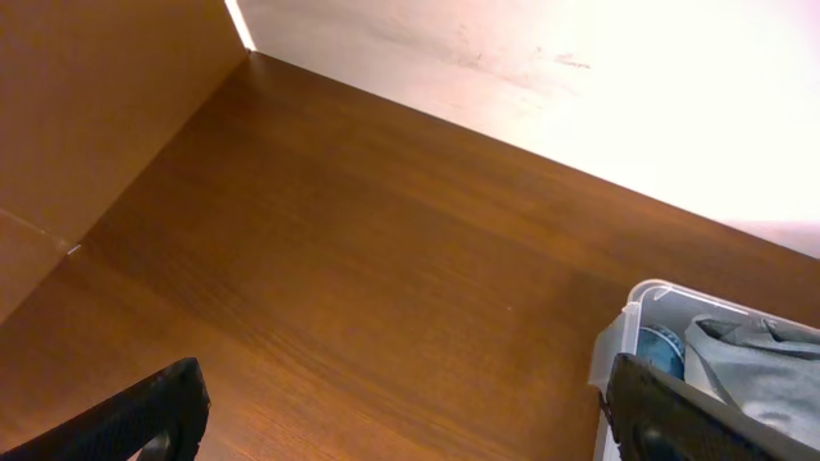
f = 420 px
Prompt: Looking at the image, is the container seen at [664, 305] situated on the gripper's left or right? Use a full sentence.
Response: The container seen at [664, 305] is positioned to the gripper's right.

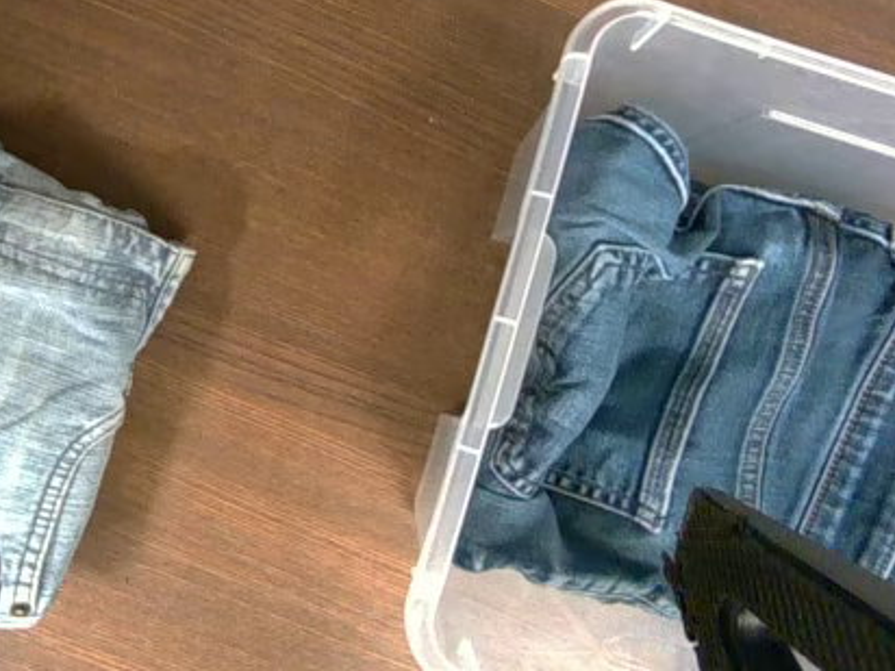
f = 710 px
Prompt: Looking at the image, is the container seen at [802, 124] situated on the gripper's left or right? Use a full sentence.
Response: The container seen at [802, 124] is positioned to the gripper's right.

